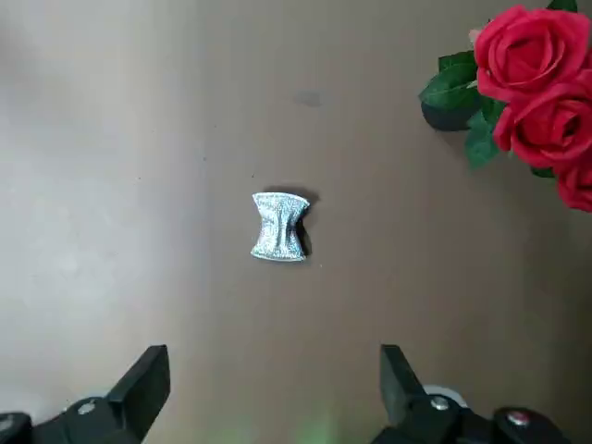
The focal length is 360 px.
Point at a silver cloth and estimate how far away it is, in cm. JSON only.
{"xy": [279, 227], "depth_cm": 59.5}
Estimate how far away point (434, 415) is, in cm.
9.0
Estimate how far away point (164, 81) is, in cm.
57.2
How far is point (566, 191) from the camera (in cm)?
26.1
